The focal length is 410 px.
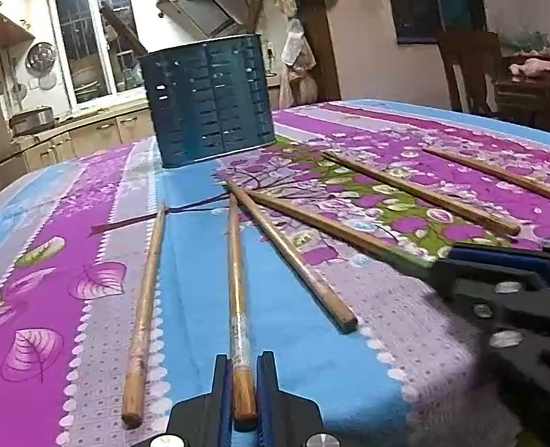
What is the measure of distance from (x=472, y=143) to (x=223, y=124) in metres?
0.28

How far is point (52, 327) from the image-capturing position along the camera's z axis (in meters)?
0.18

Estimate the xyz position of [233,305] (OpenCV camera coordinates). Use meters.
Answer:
(-0.017, 0.035, 0.170)

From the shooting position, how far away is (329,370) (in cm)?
13.1

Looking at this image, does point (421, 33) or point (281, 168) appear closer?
point (281, 168)

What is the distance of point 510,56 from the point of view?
1.82 meters

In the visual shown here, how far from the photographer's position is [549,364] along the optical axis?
0.242 ft

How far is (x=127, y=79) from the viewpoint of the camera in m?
3.42

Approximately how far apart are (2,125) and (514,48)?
7.853 ft

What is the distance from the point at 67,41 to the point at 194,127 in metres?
3.51

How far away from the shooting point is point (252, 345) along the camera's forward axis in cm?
14.9

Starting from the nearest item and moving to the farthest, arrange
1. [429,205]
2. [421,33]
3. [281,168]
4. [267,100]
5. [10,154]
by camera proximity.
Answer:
1. [429,205]
2. [281,168]
3. [267,100]
4. [10,154]
5. [421,33]

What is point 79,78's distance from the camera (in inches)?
127.29

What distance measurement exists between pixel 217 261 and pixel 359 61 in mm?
1683

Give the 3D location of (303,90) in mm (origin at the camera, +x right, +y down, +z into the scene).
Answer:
(131, -578, 1713)

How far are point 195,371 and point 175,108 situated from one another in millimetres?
373

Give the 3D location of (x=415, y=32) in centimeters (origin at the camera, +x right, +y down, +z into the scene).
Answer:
(71.8, -96.4, 181.6)

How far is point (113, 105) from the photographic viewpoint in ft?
10.27

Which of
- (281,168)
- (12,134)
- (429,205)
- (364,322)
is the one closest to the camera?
(364,322)

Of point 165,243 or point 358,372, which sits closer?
point 358,372

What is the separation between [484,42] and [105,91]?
10.044 ft

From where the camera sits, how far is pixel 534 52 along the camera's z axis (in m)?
1.74

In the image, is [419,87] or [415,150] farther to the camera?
[419,87]
